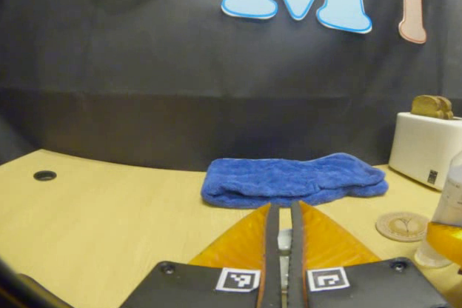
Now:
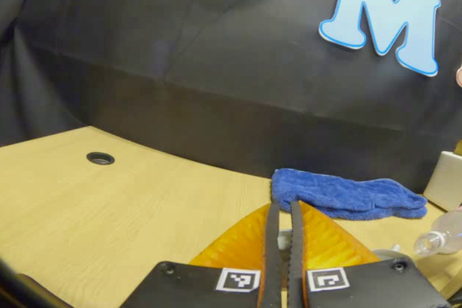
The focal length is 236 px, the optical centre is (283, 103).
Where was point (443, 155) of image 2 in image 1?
[400, 117]
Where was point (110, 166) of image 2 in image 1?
[53, 182]
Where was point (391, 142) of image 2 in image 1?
[333, 112]
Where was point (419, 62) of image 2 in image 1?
[347, 20]
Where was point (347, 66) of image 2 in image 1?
[262, 38]
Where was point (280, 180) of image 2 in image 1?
[212, 172]
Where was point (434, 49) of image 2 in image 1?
[364, 4]
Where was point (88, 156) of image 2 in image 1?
[35, 176]
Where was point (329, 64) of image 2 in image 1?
[240, 40]
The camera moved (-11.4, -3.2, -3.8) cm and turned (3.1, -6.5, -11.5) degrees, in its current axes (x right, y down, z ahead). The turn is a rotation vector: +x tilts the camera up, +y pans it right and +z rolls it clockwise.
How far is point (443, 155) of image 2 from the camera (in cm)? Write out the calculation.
In image 1: (400, 117)
Lens distortion: too large to triangulate
Depth by eye ≈ 54.6 cm
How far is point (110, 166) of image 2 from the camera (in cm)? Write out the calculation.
In image 1: (53, 182)
Lens distortion: too large to triangulate
Depth by eye ≈ 33.1 cm
